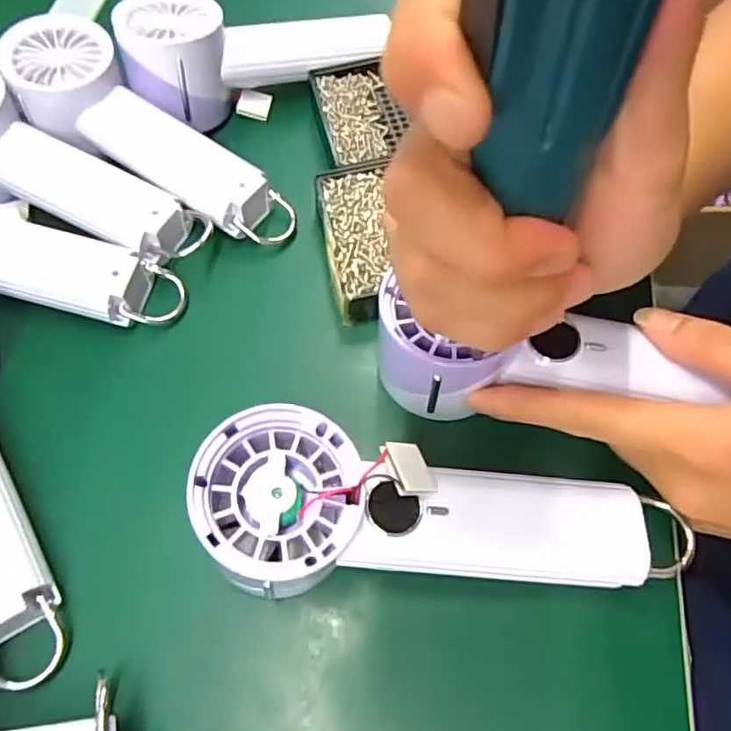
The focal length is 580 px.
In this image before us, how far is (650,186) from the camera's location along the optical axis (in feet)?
0.50

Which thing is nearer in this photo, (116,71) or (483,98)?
(483,98)

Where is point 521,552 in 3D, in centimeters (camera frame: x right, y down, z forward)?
(5.9, 7.2, 22.9)

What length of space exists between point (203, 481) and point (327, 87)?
0.27 metres

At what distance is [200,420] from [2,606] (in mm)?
134

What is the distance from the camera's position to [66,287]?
0.29 m

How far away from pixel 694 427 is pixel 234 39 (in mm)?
335

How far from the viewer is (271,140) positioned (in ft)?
1.25

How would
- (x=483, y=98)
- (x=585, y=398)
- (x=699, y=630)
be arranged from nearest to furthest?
(x=483, y=98) < (x=585, y=398) < (x=699, y=630)

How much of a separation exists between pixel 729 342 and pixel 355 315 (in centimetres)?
16.4

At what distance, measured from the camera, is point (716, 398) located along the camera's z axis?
0.802 feet

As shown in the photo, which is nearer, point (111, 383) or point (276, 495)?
point (276, 495)

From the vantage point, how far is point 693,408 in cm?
22.6

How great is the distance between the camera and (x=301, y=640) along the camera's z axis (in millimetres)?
243

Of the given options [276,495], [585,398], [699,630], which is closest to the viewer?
[276,495]

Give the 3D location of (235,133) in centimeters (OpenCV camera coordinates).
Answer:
(-8.7, -15.4, 38.2)

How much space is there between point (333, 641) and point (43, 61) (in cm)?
34.5

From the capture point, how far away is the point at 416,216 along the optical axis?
148mm

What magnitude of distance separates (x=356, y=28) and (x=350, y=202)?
0.477 ft

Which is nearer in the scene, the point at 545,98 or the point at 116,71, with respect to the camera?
the point at 545,98

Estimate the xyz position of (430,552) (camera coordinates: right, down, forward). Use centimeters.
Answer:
(2.4, 7.2, 22.5)

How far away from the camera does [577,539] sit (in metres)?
0.23

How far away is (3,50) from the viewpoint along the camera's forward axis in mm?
321
